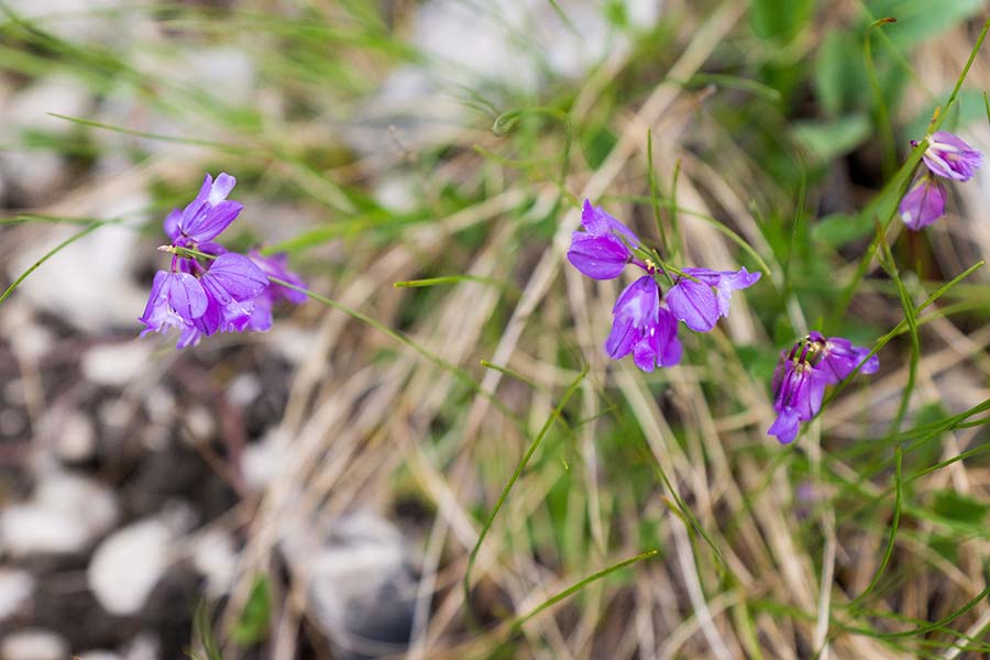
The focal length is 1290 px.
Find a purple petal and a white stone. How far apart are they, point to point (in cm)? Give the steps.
Purple petal: pixel (633, 316), depth ≈ 9.6 cm
White stone: pixel (349, 569), depth ≈ 13.6 cm
Gap across the image ≈ 3.7 cm
Depth gap = 13.6 - 9.6 = 4.0 cm
Distance = sqrt(gap across the image^2 + depth gap^2) = sqrt(3.7^2 + 4.0^2) = 5.4 cm
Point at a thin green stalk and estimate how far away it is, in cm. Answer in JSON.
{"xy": [514, 480], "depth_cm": 9.5}
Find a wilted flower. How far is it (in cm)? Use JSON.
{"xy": [812, 378], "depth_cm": 10.3}
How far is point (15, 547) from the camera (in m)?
0.146
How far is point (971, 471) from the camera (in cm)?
12.7
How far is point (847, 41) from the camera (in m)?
0.141
